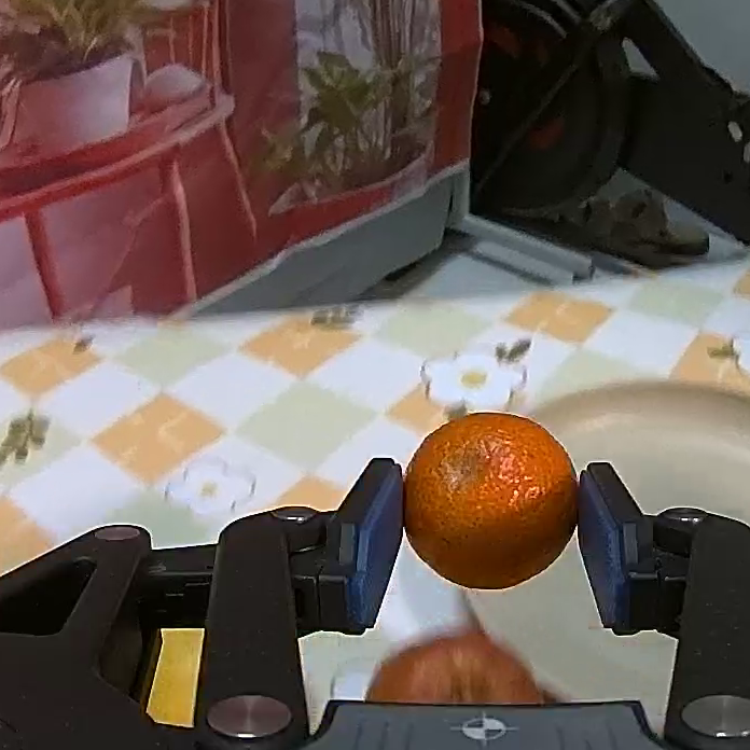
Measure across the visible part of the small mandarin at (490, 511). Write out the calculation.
True size: about 3.5 cm
Edges: (490, 413), (490, 588)
Apparent size = 588 - 413 = 175 px
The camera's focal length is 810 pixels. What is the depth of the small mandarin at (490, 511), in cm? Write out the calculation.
Depth = focal length * true size / apparent size = 810 * 3.5 / 175 = 16.2 cm
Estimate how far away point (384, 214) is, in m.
1.28
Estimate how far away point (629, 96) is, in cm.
133.0
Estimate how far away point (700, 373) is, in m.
0.45
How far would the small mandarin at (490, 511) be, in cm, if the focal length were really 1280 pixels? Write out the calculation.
Depth = focal length * true size / apparent size = 1280 * 3.5 / 175 = 25.6 cm
